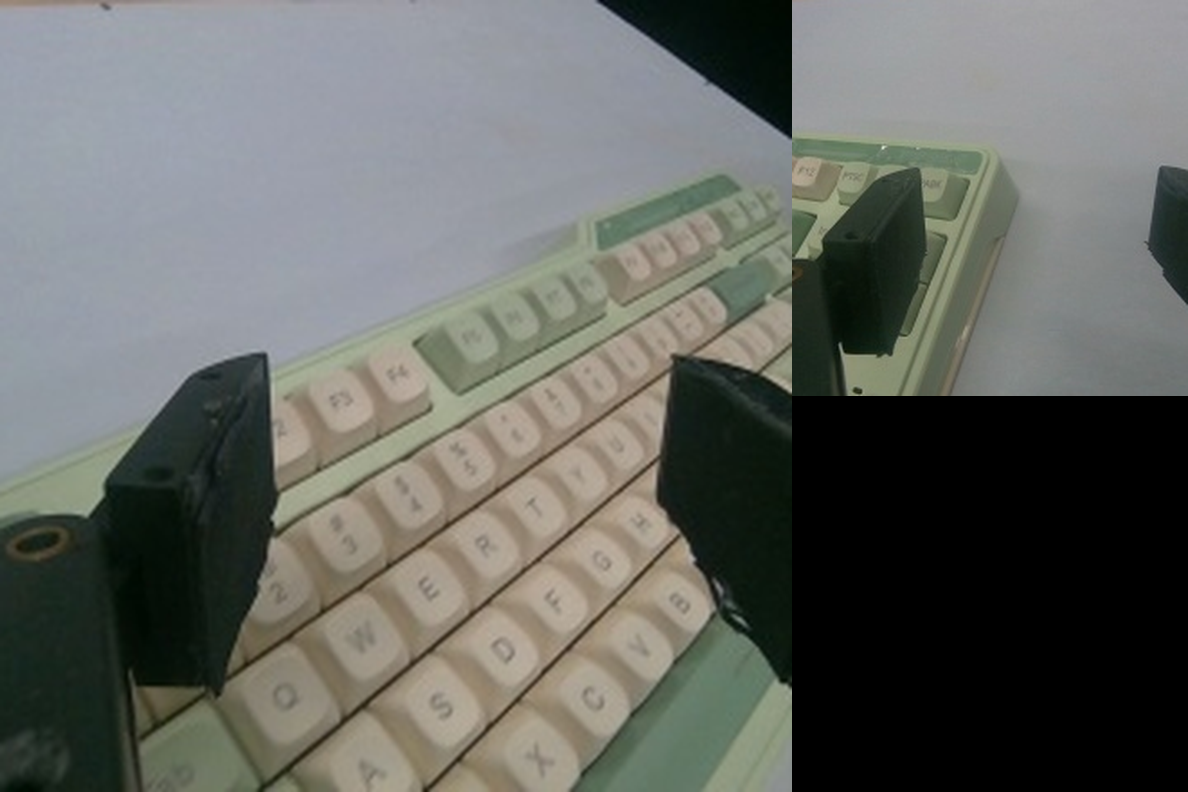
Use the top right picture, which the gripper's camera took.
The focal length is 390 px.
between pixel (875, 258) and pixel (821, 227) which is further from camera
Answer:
pixel (821, 227)
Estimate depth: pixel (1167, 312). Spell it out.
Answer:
fourteen centimetres
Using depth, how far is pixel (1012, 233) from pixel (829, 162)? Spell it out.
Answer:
nine centimetres
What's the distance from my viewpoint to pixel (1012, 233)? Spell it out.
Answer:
eighteen centimetres
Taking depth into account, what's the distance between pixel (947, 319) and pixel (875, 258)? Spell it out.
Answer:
seven centimetres
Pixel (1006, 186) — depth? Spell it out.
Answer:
eighteen centimetres
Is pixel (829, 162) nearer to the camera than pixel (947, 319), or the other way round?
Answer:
pixel (947, 319)
